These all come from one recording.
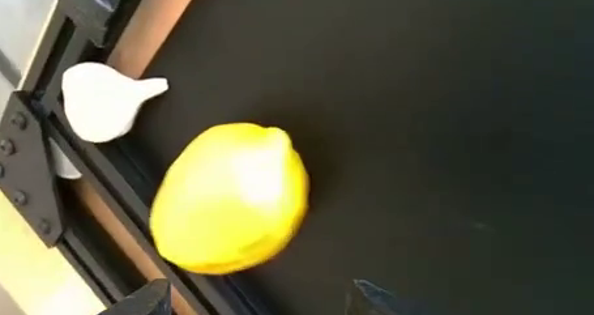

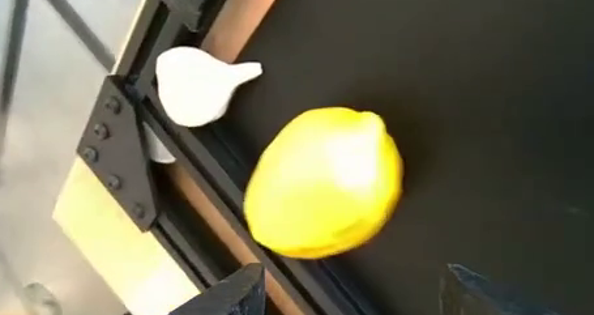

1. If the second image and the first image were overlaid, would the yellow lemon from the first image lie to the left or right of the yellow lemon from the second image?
left
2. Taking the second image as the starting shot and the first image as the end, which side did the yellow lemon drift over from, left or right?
right
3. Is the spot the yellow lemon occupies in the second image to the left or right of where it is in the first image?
right
